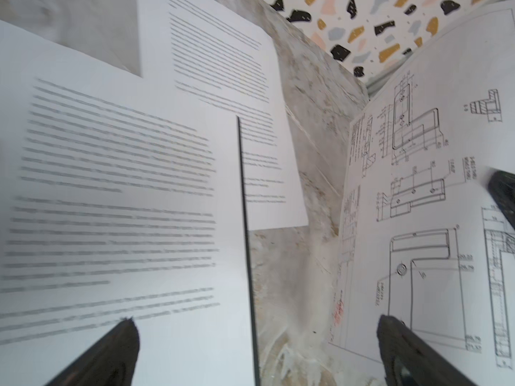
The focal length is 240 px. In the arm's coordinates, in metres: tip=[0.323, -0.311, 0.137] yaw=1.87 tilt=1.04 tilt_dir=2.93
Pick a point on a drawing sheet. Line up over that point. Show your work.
Drawing sheet: at (437, 265)
Going straight down, the gripper lands at: (151, 321)
Error right in the picture ~ 0.157 m
Error up in the picture ~ 0.035 m
Picture right, in the arm's axes = (cos(yaw), sin(yaw)) = (cos(1.87), sin(1.87)) = (-0.295, 0.956)
Picture up, in the arm's axes = (-sin(yaw), cos(yaw)) = (-0.956, -0.295)
Move = error right * picture right + error up * picture up = 0.157 * (-0.295, 0.956) + 0.035 * (-0.956, -0.295) = (-0.080, 0.140) m
Target = tip + move = (0.323, -0.311) + (-0.080, 0.140) = (0.243, -0.171) m
Length of the move = sqrt((-0.080)**2 + 0.140**2) = 0.161 m
Lined up before the move (within 0.02 m)? 0.161 >= 0.02, so no
